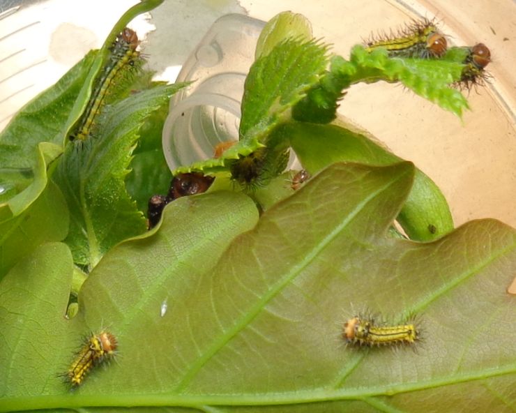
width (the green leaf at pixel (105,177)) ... 1 cm
